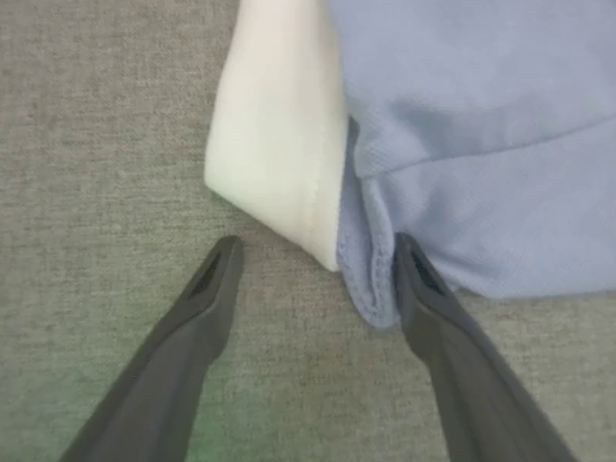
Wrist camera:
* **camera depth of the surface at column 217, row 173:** 10 cm
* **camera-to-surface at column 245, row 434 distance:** 9 cm
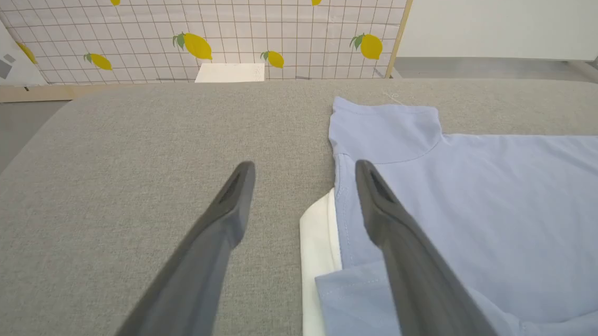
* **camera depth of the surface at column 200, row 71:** 82 cm
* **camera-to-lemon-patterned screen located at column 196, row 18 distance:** 74 cm
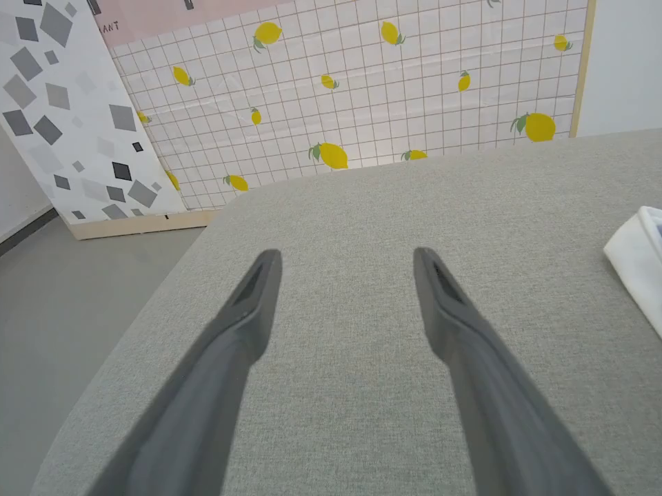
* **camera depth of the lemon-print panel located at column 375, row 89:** 89 cm
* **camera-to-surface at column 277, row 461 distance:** 21 cm
